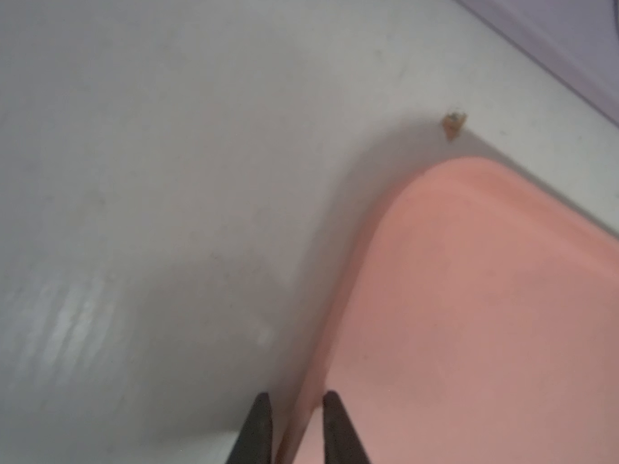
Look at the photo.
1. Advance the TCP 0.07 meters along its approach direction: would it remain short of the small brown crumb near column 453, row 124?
Nope.
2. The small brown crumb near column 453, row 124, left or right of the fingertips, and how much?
Right: 6 centimeters.
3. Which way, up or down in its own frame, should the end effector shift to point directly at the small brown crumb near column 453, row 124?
Up.
